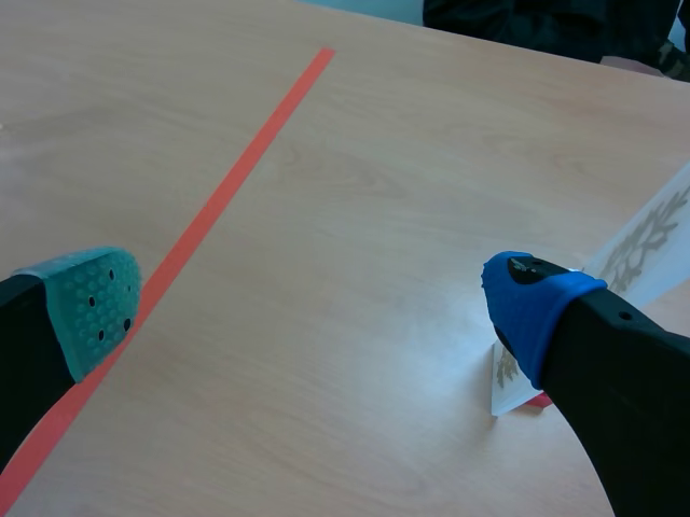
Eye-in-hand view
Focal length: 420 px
What's the length of the vector from the leaf card at [647, 242] to the point at [530, 353], in meters?
0.210 metres
Where along the depth axis is the leaf card at [647, 242], counting from the camera, in meters?
0.252 metres
Let me know the depth of the point at [354, 308]. Report lengths in meters.
0.348 metres
